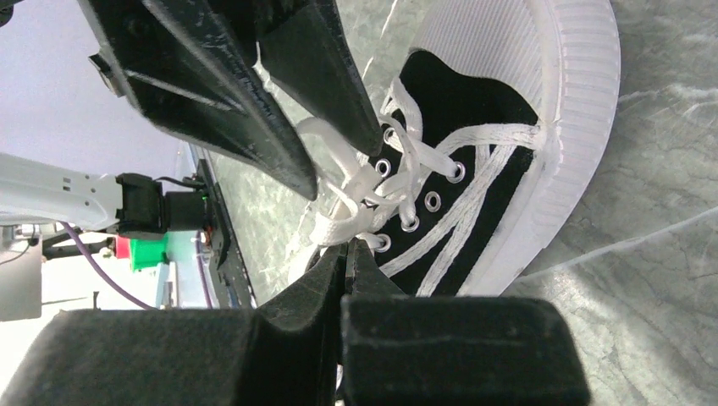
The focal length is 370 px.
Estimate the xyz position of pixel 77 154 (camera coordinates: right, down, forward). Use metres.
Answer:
(-0.566, -0.092, 0.713)

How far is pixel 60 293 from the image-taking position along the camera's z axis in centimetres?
270.5

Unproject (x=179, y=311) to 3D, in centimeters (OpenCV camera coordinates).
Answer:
(-1.8, 1.1, 3.5)

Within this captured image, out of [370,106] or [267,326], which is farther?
[370,106]

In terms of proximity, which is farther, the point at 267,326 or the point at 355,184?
the point at 355,184

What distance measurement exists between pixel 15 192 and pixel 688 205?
53.7 cm

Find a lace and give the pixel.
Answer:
[336,225]

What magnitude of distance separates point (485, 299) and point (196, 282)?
2.449 ft

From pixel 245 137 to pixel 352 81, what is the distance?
0.044 meters

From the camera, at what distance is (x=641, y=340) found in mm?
131

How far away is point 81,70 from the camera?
0.625 m

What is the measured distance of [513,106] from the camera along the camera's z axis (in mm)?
128

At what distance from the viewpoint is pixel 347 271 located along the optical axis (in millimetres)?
110

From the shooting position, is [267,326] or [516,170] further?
[516,170]

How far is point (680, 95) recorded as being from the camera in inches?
4.79

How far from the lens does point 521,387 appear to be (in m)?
0.030

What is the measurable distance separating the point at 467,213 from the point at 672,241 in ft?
0.224

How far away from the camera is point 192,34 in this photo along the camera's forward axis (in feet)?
0.339
